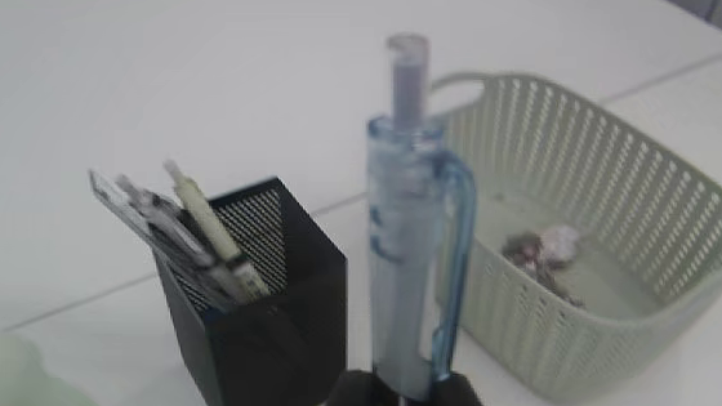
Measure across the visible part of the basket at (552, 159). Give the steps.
True size ≈ 17.1 cm
Edge pixels: (466, 329), (629, 125)
Apparent size = sqrt((629 - 466)^2 + (329 - 125)^2) = 261 px
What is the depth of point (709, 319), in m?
0.426
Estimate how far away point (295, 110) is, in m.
0.567
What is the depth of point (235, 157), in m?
0.514
